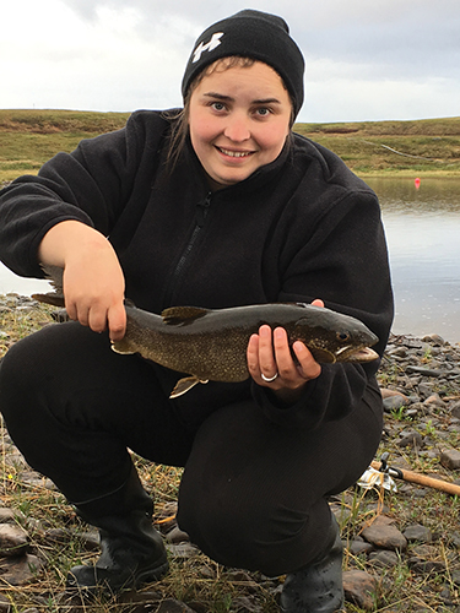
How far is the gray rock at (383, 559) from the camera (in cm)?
302.5
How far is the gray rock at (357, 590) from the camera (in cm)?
274.2
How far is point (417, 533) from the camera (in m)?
3.217
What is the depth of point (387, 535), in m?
3.169
